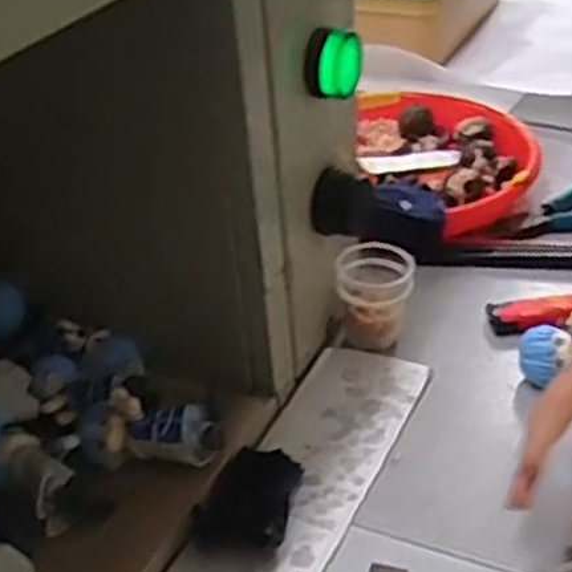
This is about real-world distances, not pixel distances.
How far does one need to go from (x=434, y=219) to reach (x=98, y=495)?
0.248 metres

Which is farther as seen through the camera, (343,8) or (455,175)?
(455,175)

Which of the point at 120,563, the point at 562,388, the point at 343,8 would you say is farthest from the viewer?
the point at 343,8

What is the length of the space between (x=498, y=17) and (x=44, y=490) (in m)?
0.657

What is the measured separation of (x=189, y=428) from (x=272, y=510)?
4.8 cm

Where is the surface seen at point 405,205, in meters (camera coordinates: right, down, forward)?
(0.067, -0.045, 0.512)

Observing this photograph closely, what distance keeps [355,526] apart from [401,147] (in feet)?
1.107

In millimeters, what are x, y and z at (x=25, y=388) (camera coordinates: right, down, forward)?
(-112, 44, 393)

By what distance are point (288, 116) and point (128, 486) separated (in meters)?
0.169

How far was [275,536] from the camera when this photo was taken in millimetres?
349

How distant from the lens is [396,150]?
635 mm

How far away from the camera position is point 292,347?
1.385 ft

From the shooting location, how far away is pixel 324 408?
1.383 ft

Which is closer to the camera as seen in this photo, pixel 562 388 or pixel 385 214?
pixel 562 388

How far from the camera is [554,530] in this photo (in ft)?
0.987

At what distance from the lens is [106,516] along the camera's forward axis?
1.172 ft

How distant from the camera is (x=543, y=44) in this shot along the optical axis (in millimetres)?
746

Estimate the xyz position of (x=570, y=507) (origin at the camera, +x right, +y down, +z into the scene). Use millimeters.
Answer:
(94, 73, 294)

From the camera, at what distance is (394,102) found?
0.655 meters

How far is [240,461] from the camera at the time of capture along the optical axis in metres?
0.383

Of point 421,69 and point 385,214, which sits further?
point 421,69

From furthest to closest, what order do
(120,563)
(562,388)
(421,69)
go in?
1. (421,69)
2. (120,563)
3. (562,388)

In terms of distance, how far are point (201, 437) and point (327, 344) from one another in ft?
0.386
